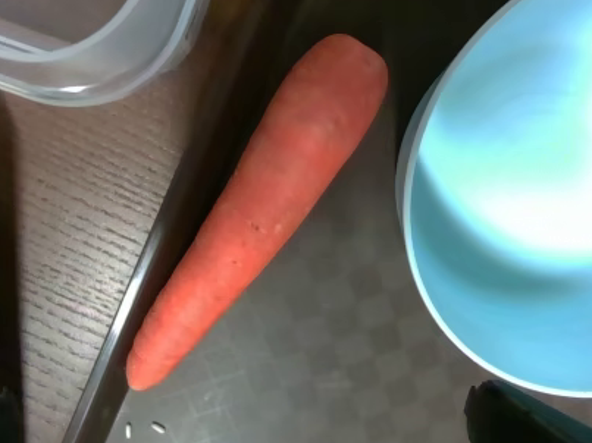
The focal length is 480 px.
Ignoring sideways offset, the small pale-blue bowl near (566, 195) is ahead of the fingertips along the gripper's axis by 9 cm.
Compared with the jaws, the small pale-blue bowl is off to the right.
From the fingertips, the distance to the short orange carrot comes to 7 cm.
